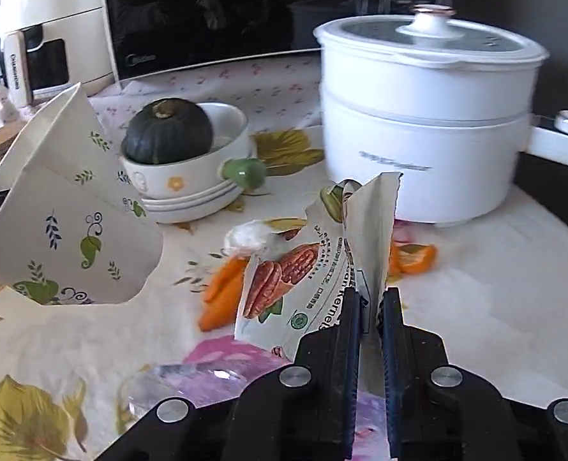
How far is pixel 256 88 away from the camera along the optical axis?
0.55 metres

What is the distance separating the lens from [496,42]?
0.32 m

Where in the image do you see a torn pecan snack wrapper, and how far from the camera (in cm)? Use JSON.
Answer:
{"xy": [298, 271], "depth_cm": 14.8}

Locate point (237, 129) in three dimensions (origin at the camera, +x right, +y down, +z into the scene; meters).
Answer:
(-0.058, -0.117, 0.453)

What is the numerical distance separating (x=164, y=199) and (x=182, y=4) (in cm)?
25.5

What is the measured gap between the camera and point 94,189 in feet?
0.48

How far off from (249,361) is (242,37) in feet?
1.32

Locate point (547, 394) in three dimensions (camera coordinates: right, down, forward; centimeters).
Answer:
(17.8, 12.2, 21.5)

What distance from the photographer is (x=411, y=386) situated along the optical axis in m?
0.07

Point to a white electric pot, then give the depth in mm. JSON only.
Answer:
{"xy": [425, 120], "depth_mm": 302}

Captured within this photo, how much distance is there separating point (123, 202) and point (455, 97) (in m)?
0.26

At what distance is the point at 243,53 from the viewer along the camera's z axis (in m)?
0.49

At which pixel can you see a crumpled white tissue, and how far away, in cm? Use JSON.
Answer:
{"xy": [249, 236], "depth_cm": 35.9}

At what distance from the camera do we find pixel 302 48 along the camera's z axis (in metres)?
0.50

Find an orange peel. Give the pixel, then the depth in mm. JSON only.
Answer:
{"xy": [412, 258], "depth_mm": 329}

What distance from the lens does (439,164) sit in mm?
324

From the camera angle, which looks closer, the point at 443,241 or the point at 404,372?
the point at 404,372

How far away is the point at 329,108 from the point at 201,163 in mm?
139

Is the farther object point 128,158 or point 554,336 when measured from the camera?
point 128,158

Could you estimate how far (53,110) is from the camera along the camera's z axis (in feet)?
0.50

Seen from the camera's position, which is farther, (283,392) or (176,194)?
(176,194)
